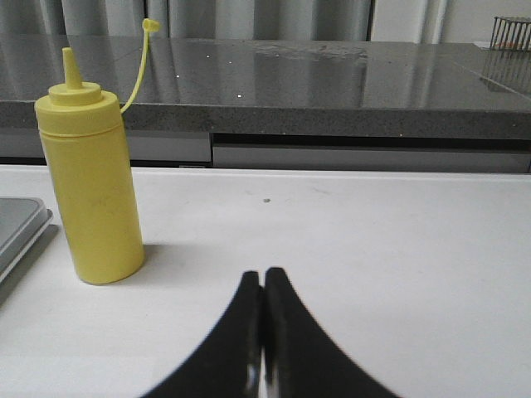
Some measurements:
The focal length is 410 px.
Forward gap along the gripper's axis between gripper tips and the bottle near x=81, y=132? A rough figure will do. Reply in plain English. Along the gripper's pointing direction, the bottle lies ahead of the fingertips by 20 cm.
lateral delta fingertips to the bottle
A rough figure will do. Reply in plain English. For the fingers to line up with the bottle, the hand should shift 14 cm to the left.
